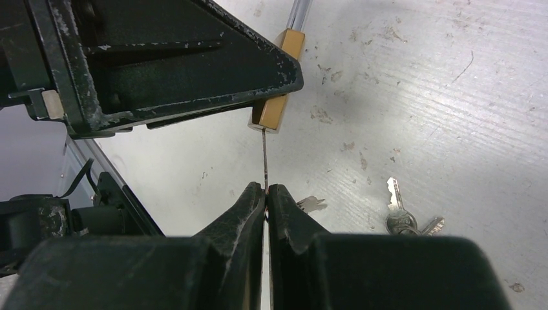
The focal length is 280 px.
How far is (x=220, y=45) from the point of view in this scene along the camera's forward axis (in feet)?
0.364

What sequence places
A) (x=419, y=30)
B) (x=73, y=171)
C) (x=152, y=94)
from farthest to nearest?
1. (x=73, y=171)
2. (x=419, y=30)
3. (x=152, y=94)

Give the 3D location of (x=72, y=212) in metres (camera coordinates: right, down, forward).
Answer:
(-0.264, 0.077, 0.367)

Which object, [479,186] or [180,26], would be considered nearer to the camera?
[180,26]

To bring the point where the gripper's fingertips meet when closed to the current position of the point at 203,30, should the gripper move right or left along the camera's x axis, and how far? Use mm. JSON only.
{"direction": "left", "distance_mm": 24}

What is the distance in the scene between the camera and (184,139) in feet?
1.110

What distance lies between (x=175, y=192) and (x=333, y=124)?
222 mm

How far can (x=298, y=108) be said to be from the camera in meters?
0.239

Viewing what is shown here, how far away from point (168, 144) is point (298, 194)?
0.661ft

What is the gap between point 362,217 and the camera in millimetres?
203

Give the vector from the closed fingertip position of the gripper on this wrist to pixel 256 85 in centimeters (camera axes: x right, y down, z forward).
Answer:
(-0.3, -4.7, -3.3)

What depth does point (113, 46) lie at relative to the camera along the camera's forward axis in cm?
9.2

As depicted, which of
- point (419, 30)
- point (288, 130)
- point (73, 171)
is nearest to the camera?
point (419, 30)

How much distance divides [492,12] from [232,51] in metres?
0.155

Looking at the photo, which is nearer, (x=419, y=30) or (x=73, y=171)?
(x=419, y=30)

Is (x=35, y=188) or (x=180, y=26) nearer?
(x=180, y=26)

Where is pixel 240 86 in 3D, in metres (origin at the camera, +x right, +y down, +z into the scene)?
(-0.013, -0.028, 0.114)

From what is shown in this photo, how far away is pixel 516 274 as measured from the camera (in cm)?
15.1

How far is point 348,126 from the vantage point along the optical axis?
0.694 feet

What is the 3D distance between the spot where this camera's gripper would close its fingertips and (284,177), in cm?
9.8

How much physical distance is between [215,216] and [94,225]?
189 mm

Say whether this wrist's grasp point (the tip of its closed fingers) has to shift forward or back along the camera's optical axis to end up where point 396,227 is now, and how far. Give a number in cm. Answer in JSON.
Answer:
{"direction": "forward", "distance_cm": 3.8}

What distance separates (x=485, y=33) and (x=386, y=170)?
99mm

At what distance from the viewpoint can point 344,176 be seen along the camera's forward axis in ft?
0.698

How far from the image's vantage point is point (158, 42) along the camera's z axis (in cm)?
10.4

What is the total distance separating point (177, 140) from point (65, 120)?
257 millimetres

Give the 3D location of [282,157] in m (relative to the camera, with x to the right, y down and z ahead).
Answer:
(0.009, 0.003, 0.248)
